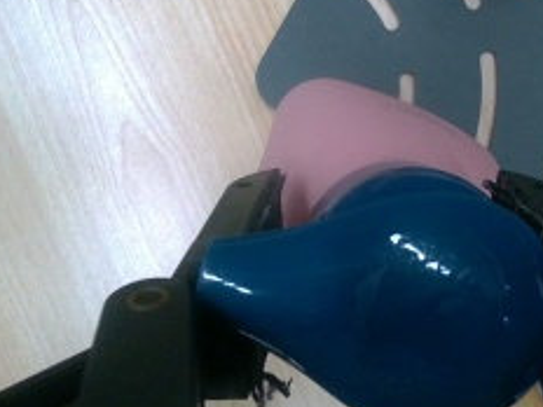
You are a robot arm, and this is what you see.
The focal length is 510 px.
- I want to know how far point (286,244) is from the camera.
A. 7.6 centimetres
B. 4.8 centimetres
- A
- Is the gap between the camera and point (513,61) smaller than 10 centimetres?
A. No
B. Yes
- A
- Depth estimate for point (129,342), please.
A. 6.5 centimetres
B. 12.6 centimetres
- A
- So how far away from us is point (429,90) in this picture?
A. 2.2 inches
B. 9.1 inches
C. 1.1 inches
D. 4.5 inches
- B
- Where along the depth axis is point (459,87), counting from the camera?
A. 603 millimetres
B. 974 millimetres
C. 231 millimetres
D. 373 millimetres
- C
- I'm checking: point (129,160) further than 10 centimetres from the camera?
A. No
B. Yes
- B
